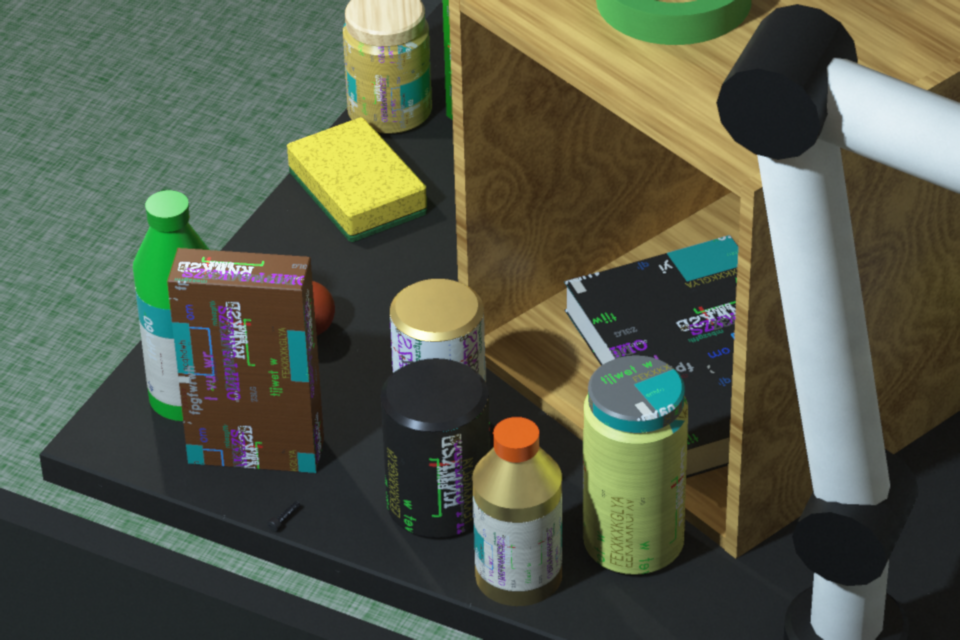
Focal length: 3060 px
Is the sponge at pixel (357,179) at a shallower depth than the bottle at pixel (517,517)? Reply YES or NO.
NO
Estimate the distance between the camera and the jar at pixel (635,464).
roughly 2.04 m
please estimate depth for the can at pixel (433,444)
roughly 2.08 m
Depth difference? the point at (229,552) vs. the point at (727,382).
roughly 1.08 m
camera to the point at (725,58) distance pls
roughly 2.02 m
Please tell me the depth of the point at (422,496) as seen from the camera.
roughly 2.12 m
